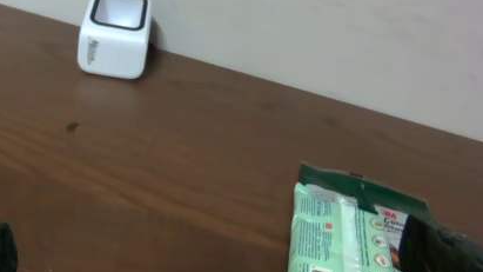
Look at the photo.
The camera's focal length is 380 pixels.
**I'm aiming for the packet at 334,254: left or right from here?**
right

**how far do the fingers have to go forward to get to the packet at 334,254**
0.15 m

